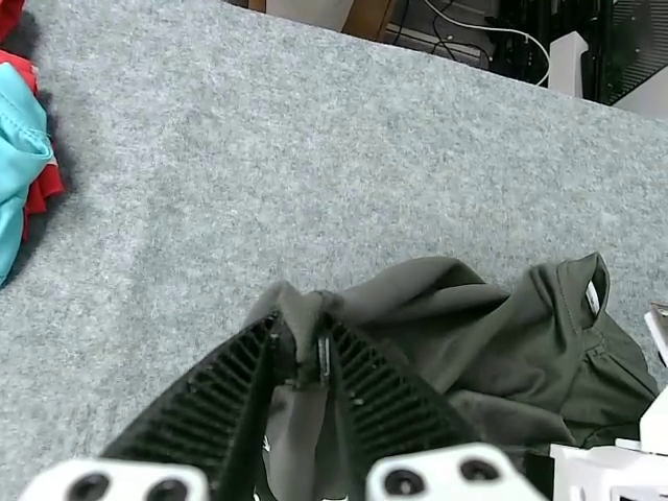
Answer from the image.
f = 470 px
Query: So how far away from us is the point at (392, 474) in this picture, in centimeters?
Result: about 7.4 centimeters
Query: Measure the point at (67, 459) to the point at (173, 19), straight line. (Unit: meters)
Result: about 0.327 meters
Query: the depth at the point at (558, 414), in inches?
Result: about 11.8 inches
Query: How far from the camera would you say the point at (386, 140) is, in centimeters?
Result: about 36.8 centimeters
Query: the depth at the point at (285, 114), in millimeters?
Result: about 365 millimeters
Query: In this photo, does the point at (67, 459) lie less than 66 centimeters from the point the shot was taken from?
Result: yes
